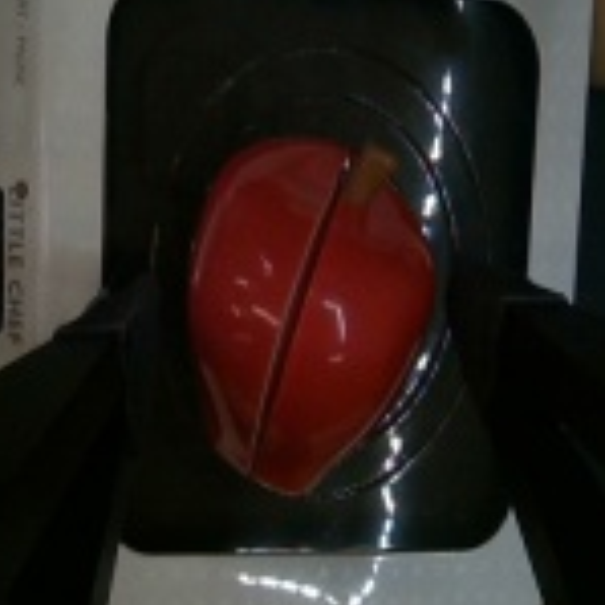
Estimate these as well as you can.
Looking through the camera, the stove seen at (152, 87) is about 6.0 inches away.
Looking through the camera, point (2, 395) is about 3.7 inches away.
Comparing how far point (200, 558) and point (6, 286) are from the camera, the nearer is point (6, 286).
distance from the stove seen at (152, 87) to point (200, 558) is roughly 3.7 inches
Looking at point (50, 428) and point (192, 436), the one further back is point (192, 436).
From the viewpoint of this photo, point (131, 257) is 6.1 inches away.
